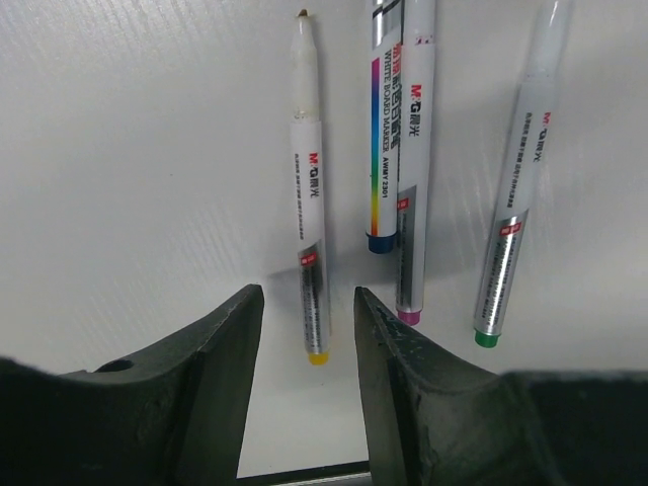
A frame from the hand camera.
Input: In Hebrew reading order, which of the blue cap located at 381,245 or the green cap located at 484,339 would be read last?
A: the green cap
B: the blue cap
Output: B
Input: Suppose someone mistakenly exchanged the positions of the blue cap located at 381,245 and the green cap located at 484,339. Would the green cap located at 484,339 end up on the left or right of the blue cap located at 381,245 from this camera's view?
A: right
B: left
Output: B
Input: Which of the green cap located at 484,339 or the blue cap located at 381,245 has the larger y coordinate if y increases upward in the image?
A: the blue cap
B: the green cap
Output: A
